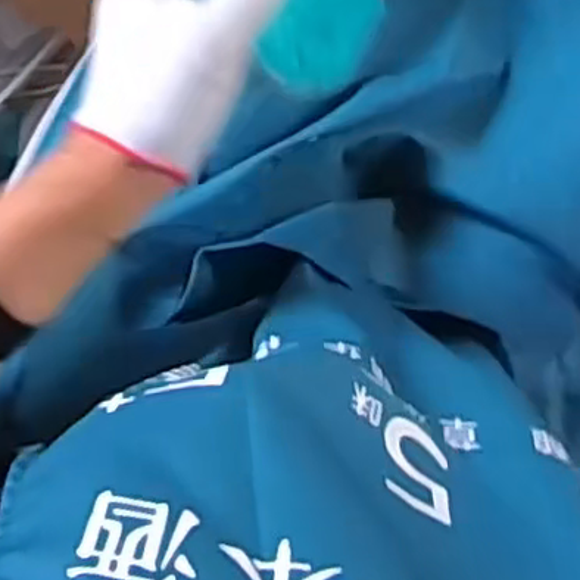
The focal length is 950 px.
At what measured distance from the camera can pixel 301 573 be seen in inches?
11.16

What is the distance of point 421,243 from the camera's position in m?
0.618

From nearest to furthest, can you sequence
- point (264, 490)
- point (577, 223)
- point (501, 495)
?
point (264, 490)
point (501, 495)
point (577, 223)

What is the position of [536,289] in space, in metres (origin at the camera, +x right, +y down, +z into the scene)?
(0.155, -0.001, 0.604)

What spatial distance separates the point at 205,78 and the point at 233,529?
0.179m

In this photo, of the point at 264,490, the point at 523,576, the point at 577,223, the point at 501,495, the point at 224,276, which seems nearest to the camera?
the point at 264,490

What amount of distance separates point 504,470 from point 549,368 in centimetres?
21.4

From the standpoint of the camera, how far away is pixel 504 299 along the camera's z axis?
23.90 inches

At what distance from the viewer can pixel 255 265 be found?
49.9 centimetres

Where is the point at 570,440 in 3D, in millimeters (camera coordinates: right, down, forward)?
(174, 92, 608)

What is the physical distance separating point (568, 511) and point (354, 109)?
10.77 inches

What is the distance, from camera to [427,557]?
335 mm

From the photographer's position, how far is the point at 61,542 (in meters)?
0.274

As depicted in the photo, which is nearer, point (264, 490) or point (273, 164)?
point (264, 490)

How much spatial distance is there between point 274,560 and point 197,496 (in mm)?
29

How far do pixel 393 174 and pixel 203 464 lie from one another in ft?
1.156

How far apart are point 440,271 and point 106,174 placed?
0.289 meters

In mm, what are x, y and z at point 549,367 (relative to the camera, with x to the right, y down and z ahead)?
(160, 47, 598)

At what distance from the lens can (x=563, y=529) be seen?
371 millimetres

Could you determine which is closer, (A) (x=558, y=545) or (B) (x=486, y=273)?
(A) (x=558, y=545)

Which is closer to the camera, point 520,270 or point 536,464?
point 536,464

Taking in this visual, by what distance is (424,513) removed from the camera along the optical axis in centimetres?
35.7

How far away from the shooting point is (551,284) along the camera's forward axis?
0.603 meters
